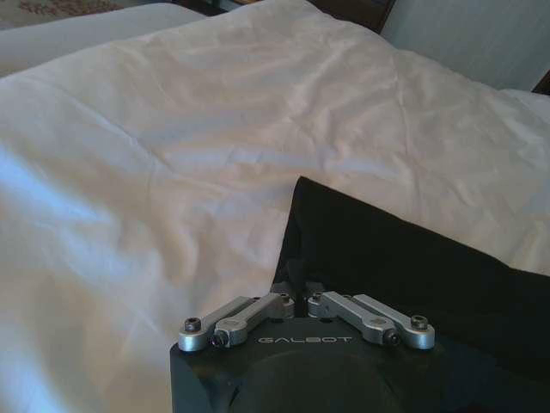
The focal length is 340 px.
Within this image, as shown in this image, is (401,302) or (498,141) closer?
(401,302)

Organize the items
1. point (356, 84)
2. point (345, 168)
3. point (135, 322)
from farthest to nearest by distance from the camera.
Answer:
point (356, 84) > point (345, 168) > point (135, 322)

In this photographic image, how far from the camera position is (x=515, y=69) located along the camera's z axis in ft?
9.932

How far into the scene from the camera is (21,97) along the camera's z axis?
28.0 centimetres

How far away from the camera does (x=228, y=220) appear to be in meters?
0.302

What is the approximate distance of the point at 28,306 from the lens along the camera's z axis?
19.1cm

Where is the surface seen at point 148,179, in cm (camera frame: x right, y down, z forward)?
(-11.4, -2.9, 30.1)

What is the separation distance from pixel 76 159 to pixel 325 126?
0.338 meters

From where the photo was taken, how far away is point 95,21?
0.996 meters

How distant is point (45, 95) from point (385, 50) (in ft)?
3.664

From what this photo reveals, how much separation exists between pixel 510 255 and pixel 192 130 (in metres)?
0.410

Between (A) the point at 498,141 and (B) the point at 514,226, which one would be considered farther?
(A) the point at 498,141

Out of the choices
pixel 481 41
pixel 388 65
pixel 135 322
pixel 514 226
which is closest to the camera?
pixel 135 322

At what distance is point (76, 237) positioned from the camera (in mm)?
230

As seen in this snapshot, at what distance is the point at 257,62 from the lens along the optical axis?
0.620 meters

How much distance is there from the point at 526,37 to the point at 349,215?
3590 mm

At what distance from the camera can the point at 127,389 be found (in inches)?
7.29

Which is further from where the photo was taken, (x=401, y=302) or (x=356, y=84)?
(x=356, y=84)

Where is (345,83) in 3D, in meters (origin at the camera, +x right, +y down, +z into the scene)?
(0.141, -0.265, 0.704)

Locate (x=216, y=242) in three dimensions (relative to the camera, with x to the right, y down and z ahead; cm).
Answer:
(-5.0, 2.5, 27.9)

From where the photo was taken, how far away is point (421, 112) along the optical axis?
737mm

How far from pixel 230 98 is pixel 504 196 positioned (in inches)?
17.98

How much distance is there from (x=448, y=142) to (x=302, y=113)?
0.313 meters
